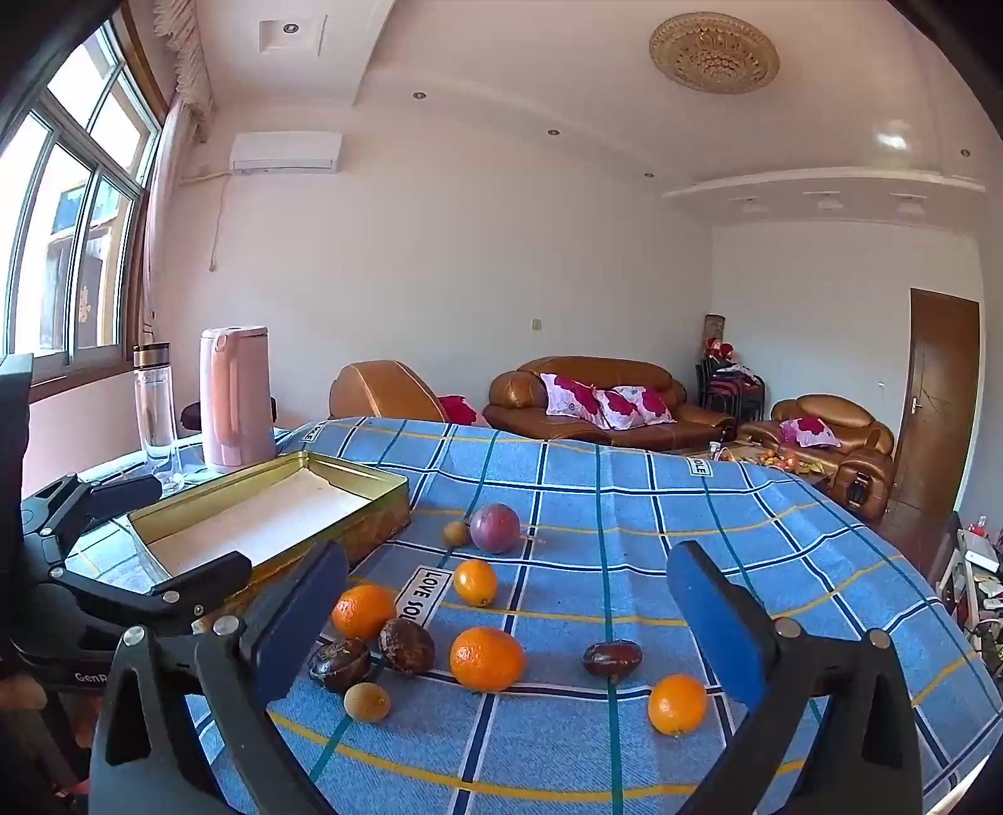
Q1. Which object has the greater depth, the blue checked cloth or the gold tin tray?
A1. Looks like the gold tin tray.

Q2. At what distance from the camera does the purple round fruit appear, in mm? Roughly is fine.
A2. Close to 362mm.

Q3. What is the depth value of the pink kettle, in mm? Roughly is fine.
A3. It's about 467mm away.

Q4. Does a 120mm opening suffice to grasp the purple round fruit across its width?
A4. Yes

